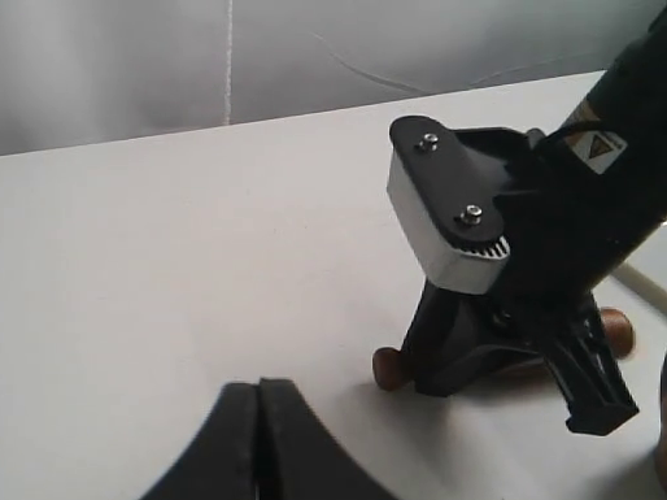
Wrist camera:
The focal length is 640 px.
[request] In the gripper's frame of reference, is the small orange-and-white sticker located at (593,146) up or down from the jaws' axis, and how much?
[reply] Up by 3.5 cm
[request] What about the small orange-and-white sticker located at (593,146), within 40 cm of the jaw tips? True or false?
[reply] True
